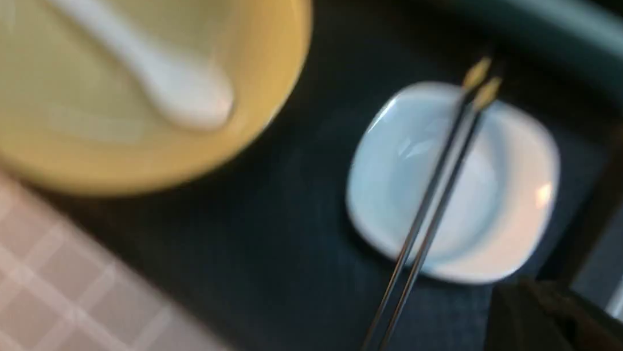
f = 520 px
The Euclidean distance from the plate at (510,210) to the surface at (73,211) measures 29 centimeters.
As far as I can tell, the plate at (510,210) is 33 centimeters from the camera.
Out of the surface at (355,161) and the surface at (390,43), closest to the camera is the surface at (355,161).
Going straight from the surface at (518,117) to the surface at (345,178) covers 12 centimeters.
The surface at (156,107) has a depth from the camera of 36 centimeters.
